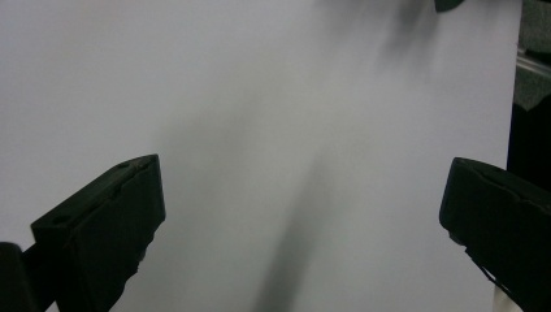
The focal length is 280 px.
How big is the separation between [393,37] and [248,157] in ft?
0.585

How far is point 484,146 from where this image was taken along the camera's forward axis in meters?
0.219

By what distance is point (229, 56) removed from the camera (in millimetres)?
235

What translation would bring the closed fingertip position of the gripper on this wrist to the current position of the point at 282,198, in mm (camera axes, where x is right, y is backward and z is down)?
(-5, -78, 21)

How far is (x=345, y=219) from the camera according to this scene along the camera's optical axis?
18.9 cm

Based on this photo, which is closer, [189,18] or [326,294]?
[326,294]

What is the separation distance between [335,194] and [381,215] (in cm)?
3.3

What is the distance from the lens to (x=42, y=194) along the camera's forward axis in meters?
0.181

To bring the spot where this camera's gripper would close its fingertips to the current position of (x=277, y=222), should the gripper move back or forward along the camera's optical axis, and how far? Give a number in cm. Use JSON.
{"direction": "forward", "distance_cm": 7.1}

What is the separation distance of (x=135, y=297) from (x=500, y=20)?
392mm

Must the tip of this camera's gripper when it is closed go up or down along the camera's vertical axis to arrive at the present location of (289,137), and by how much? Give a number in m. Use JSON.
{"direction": "up", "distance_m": 0.022}

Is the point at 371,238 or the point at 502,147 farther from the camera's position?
the point at 502,147

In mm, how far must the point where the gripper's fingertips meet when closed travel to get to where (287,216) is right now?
80

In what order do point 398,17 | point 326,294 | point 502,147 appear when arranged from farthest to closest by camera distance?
1. point 398,17
2. point 502,147
3. point 326,294

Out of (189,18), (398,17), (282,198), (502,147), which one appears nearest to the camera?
(282,198)

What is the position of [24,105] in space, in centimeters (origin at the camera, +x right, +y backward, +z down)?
(-18.4, -20.4, -3.7)

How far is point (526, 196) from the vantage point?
6.5 cm

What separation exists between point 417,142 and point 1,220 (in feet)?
0.939

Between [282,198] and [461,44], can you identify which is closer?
[282,198]

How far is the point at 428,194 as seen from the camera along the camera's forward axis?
20.0cm

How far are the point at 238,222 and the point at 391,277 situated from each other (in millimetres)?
103

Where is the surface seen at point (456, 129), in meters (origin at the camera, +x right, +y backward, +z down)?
(0.144, -0.223, -0.022)

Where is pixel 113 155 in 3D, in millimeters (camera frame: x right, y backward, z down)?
(-113, -195, -1)

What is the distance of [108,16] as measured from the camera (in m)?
0.243

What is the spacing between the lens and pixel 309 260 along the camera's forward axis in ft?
0.581

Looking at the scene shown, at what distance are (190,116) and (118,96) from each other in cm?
5.7

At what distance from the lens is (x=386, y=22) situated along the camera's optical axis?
26.5cm
